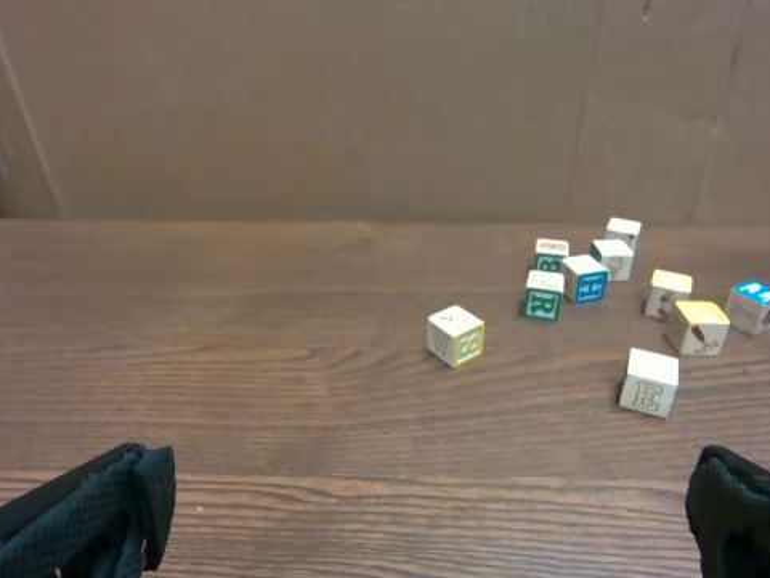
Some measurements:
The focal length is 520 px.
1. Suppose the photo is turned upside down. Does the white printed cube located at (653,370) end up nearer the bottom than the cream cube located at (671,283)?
no
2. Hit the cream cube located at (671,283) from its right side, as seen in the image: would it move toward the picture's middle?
yes
